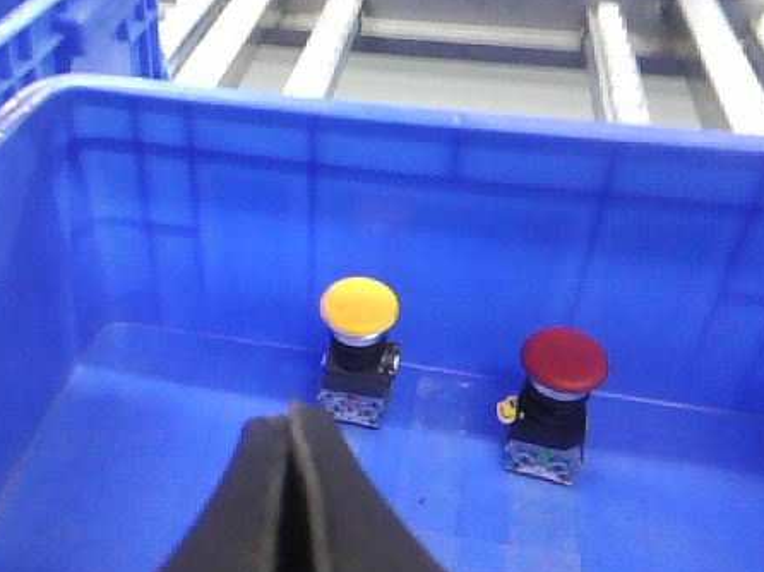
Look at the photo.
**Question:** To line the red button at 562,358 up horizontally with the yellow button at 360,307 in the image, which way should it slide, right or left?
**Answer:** left

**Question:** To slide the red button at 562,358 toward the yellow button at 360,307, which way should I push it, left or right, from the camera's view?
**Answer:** left

